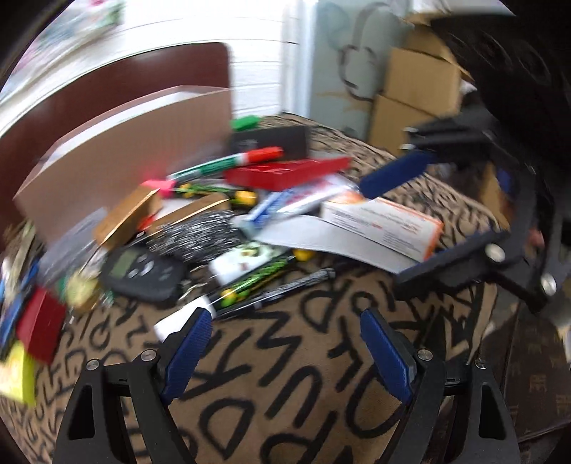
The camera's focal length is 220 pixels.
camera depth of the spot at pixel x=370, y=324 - 0.095 m
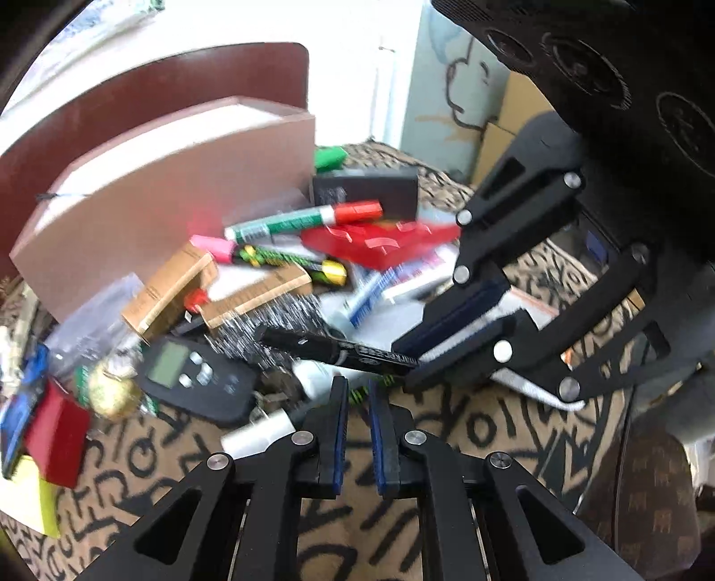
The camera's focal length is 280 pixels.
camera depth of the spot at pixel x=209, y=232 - 0.196 m
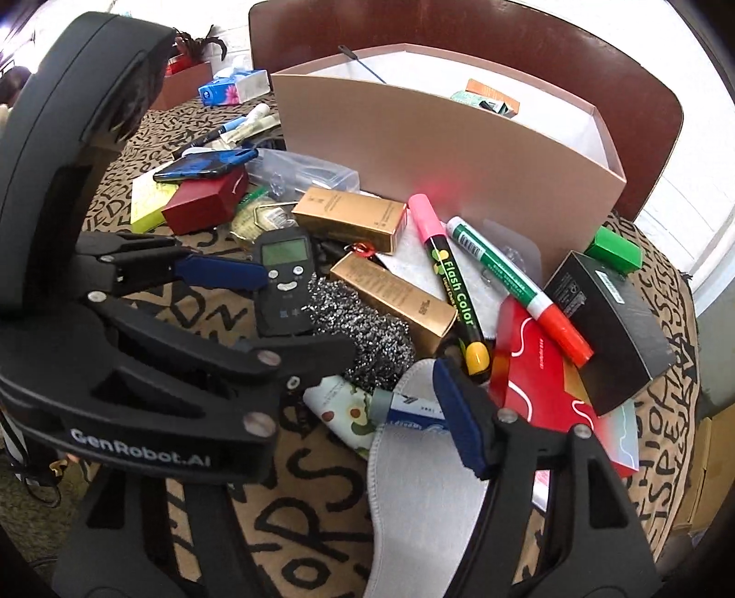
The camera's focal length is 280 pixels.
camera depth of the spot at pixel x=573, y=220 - 0.134 m
